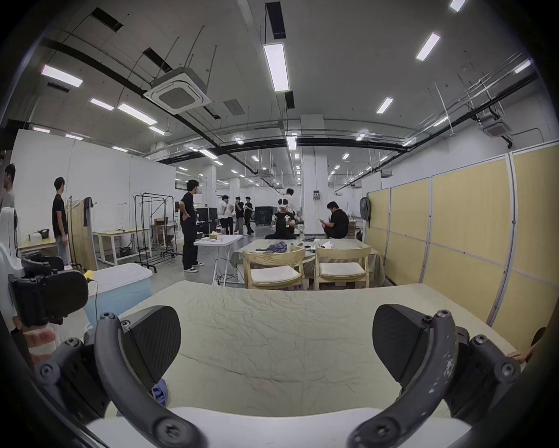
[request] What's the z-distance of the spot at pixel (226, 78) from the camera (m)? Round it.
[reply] 3.9 meters.
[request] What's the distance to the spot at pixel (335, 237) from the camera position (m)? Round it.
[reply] 3.6 meters.
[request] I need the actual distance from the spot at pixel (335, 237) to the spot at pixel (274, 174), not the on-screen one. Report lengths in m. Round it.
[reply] 6.0 meters.
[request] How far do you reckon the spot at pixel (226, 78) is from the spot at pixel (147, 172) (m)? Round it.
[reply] 4.2 meters.
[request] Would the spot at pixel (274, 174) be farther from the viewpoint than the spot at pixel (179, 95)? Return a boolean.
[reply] True
